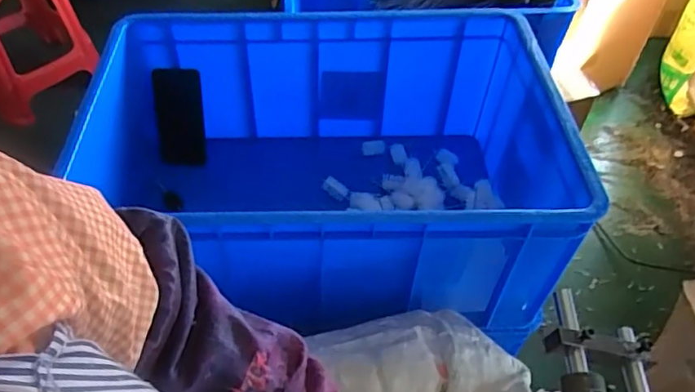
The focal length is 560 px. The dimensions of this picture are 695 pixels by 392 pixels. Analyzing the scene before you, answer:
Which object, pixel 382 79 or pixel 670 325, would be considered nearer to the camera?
pixel 382 79

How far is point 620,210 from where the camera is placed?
5.366 ft

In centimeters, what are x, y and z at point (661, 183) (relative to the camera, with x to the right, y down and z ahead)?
(91.4, -3.5, 171.8)

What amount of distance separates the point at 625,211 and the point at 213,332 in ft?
4.984

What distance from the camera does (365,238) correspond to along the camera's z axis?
622mm

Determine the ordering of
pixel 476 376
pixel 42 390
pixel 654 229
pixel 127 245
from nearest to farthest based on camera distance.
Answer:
1. pixel 42 390
2. pixel 127 245
3. pixel 476 376
4. pixel 654 229

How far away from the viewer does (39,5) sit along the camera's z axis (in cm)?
205.1

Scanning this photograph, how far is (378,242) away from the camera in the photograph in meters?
0.627

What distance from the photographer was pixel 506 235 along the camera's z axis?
24.53 inches

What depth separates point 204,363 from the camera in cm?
36.5

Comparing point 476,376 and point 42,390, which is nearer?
point 42,390

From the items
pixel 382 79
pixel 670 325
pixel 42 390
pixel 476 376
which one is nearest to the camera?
pixel 42 390

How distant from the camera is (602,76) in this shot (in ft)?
6.352

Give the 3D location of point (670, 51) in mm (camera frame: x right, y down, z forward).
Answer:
(1071, -477, 1977)

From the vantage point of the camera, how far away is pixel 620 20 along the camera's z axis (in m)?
1.749

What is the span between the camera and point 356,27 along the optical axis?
0.887 metres

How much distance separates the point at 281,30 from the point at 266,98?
0.137 metres

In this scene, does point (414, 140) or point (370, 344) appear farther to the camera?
point (414, 140)

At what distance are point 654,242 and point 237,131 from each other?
116.2 centimetres

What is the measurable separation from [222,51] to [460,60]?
1.271ft

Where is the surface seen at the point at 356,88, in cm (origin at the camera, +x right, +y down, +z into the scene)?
(1.3, -18.3, 97.5)

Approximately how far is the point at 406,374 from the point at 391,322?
0.116 meters

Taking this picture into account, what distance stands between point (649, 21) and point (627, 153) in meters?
0.417
